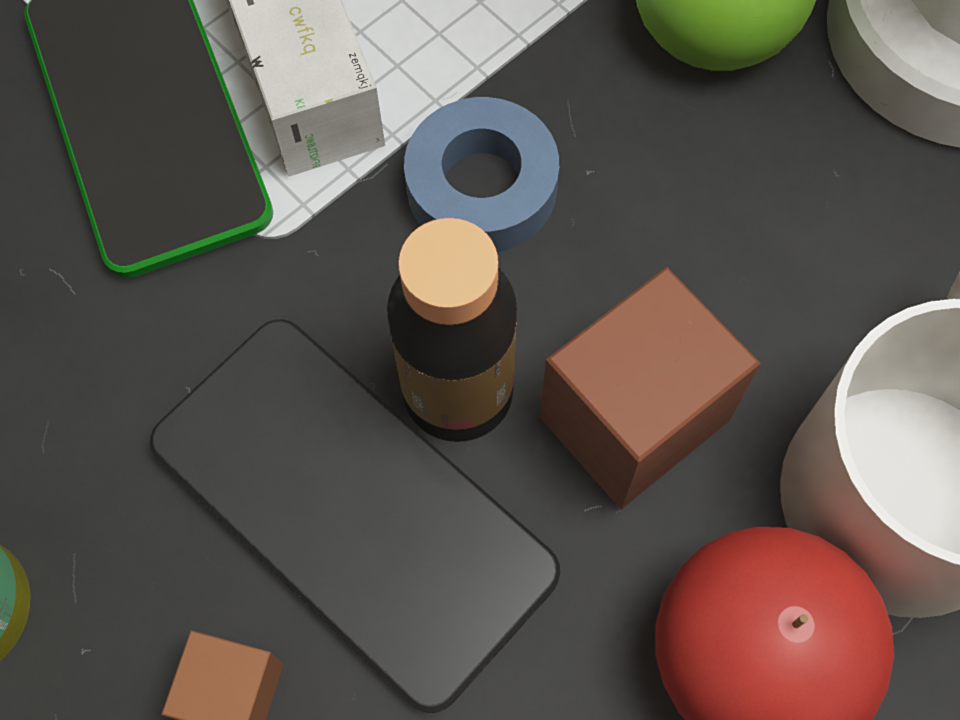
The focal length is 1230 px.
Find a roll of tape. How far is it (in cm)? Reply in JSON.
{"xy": [488, 136], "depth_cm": 50.2}
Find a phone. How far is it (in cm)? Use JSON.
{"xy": [357, 513], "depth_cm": 44.9}
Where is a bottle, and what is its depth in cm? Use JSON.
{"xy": [453, 331], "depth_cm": 38.5}
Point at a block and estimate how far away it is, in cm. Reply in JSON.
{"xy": [644, 386], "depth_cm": 41.0}
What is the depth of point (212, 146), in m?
0.505
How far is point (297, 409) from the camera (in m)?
0.464
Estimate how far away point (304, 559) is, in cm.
44.3
